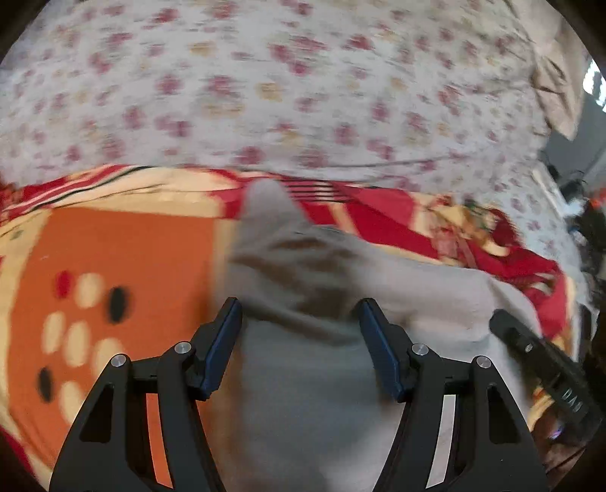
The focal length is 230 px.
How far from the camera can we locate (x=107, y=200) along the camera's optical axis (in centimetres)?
21.0

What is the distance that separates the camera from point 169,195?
234mm

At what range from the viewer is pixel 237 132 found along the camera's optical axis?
235 millimetres

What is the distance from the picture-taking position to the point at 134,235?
0.193 metres

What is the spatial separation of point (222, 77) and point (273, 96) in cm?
6.4

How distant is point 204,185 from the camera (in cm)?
25.0

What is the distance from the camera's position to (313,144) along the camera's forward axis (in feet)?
0.848

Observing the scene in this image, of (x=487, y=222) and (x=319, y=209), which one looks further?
(x=487, y=222)

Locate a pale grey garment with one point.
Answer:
(311, 363)

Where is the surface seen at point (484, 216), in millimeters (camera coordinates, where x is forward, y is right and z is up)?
(323, 336, 59)

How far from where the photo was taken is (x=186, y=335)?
15.2cm

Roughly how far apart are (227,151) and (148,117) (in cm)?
11.1

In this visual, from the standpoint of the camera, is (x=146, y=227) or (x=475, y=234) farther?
(x=475, y=234)

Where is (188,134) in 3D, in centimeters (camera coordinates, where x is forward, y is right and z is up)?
(22.3, -12.8, 13.2)

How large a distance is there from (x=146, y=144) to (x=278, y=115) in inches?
6.41

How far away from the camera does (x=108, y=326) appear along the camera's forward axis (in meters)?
0.136

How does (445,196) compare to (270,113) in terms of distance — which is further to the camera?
(445,196)

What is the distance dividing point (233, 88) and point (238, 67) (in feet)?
0.092
